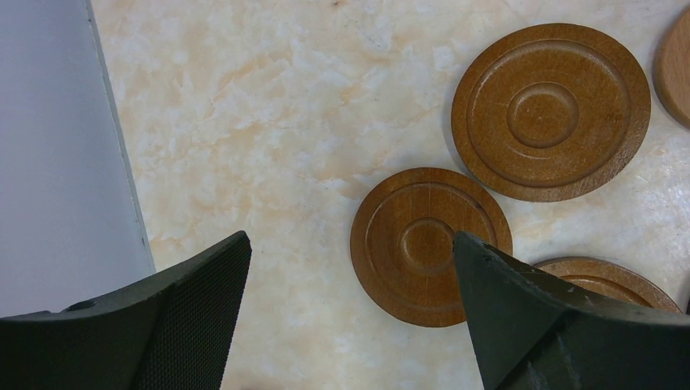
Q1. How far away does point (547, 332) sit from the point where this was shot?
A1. ~7.8 cm

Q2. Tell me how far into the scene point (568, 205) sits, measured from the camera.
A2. ~22.0 cm

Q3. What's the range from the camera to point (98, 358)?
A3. ~6.1 cm

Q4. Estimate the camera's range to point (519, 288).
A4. ~9.0 cm

